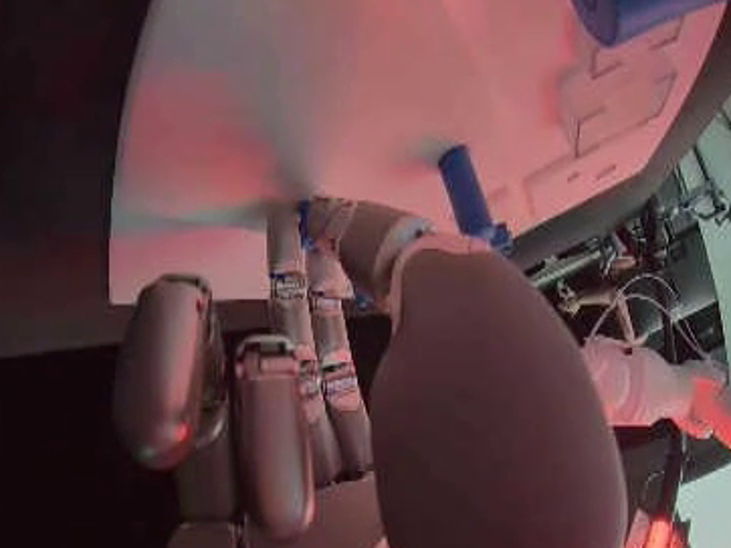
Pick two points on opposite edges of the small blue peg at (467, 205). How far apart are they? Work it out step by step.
True size: about 1.6 cm
Opposite edges: (453, 213), (486, 196)
Apparent size = sqrt((486 - 453)^2 + (213 - 196)^2) = 37 px
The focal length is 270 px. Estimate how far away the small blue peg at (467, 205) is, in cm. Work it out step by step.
Distance = focal length * true size / apparent size = 270 * 1.6 / 37 = 11.7 cm
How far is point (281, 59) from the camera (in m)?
0.063
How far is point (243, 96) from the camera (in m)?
0.068
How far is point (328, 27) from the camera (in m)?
0.060
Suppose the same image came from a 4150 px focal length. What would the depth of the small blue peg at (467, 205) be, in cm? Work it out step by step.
Distance = focal length * true size / apparent size = 4150 * 1.6 / 37 = 179.5 cm
